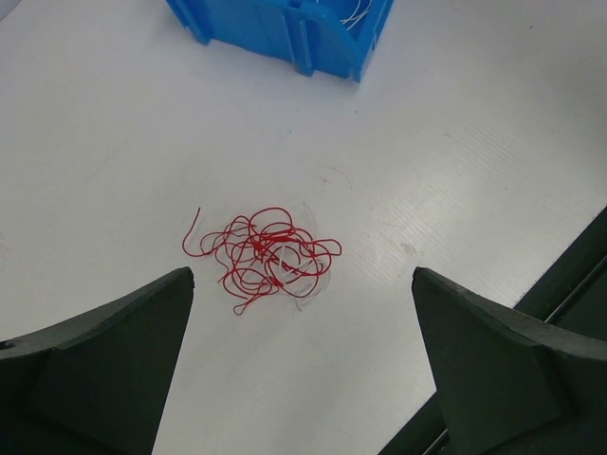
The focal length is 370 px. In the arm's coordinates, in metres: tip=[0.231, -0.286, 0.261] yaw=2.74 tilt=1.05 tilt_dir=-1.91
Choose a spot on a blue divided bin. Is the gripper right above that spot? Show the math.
Blue divided bin: at (329, 37)
Going straight down, the gripper lands at: (331, 286)
Offset right in the image ≈ 0.006 m
Offset up in the image ≈ 0.230 m
Image right, in the arm's axes = (cos(yaw), sin(yaw)) = (cos(2.74), sin(2.74)) = (-0.920, 0.391)
Image up, in the arm's axes = (-sin(yaw), cos(yaw)) = (-0.391, -0.920)
Move = offset right · image right + offset up · image up = 0.006 · (-0.920, 0.391) + 0.230 · (-0.391, -0.920) = (-0.095, -0.209) m
New position = tip + move = (0.231, -0.286) + (-0.095, -0.209) = (0.136, -0.495) m
Length of the move = √((-0.095)² + (-0.209)²) = 0.230 m
Lined up (within 0.02 m)? 0.230 ≥ 0.02, so no
